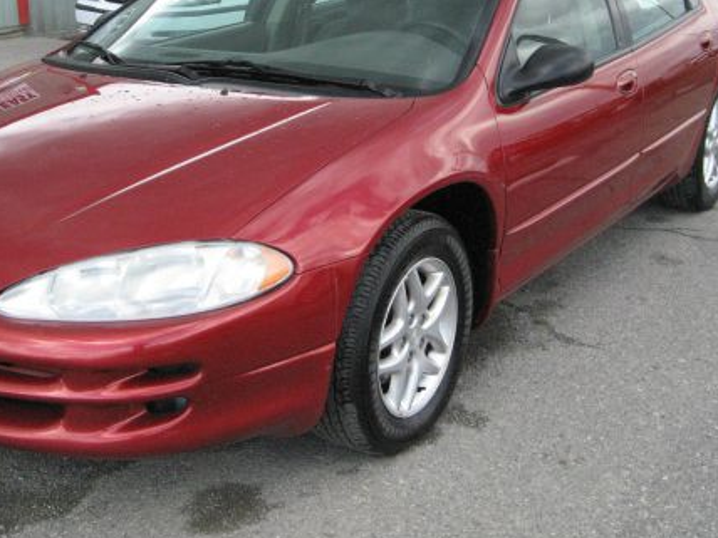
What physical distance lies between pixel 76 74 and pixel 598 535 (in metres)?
2.25

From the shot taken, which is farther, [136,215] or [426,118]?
[426,118]

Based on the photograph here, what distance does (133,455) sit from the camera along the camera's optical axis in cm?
254

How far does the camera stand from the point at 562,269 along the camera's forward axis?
468 cm

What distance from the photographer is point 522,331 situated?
4.04 meters

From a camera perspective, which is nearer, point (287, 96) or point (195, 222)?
point (195, 222)

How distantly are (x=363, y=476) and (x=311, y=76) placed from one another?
1.25 meters

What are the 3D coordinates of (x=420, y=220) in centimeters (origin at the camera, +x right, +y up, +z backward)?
(17, 14, -302)

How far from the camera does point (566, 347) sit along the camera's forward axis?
154 inches

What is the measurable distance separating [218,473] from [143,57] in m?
1.52

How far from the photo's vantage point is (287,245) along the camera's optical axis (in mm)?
2612

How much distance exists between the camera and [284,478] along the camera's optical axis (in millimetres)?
3008

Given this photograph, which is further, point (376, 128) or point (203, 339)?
point (376, 128)

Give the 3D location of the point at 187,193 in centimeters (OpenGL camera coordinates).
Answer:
(-43, 19, -270)

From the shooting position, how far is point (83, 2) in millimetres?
9823

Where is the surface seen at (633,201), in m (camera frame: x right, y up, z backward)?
(1.12, 0.27, -4.46)

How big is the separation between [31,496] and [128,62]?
1561 millimetres

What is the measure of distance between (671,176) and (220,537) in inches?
116

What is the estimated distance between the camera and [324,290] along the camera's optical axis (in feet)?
8.73

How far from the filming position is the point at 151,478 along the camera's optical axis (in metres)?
2.99

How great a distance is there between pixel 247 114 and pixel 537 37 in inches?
43.7
